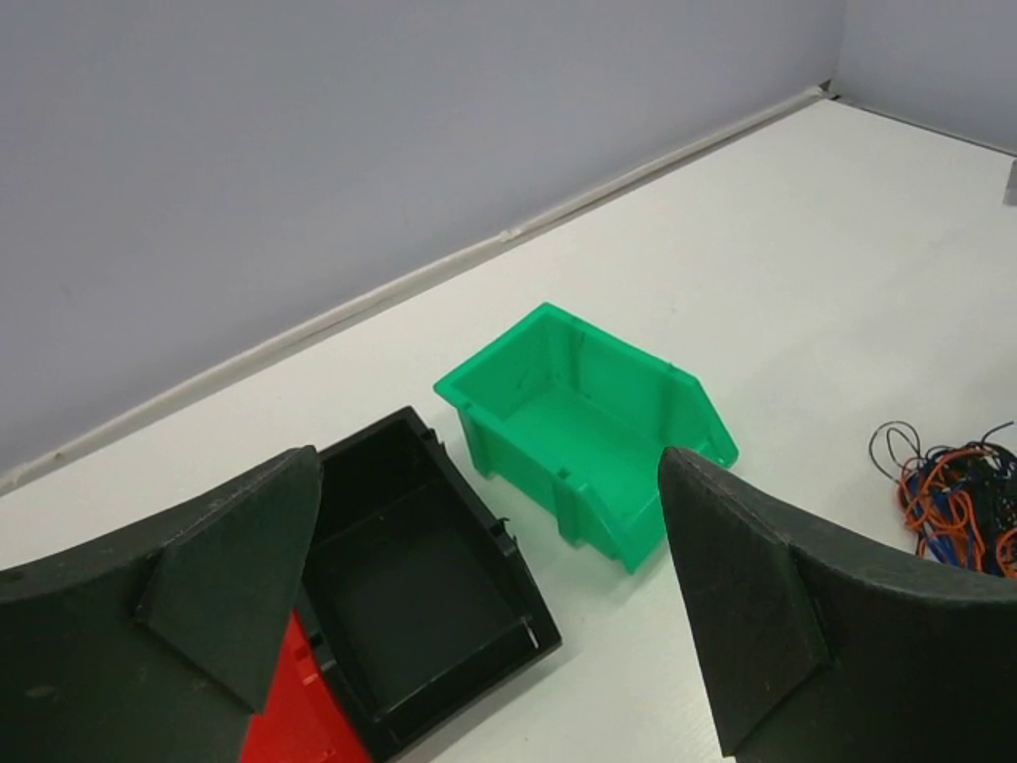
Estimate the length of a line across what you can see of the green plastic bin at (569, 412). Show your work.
True span ≈ 12.9 cm
Edges: (529, 494), (640, 351)
Span in pixels = √((640 - 529)² + (494 - 351)²) = 181 px
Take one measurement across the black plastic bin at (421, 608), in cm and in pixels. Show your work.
True span ≈ 17.8 cm
Edges: (323, 454), (474, 699)
Span in pixels = √((474 - 323)² + (699 - 454)²) = 288 px
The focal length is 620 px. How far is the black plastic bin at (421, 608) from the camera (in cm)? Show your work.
Distance from the camera = focal length · true span / span in pixels = 620 · 17.8 / 288 = 38.3 cm
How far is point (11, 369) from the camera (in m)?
0.522
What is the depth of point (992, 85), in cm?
72.5
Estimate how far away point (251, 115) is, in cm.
51.0
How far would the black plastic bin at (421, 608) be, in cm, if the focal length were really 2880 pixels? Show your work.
Distance from the camera = focal length · true span / span in pixels = 2880 · 17.8 / 288 = 178.0 cm
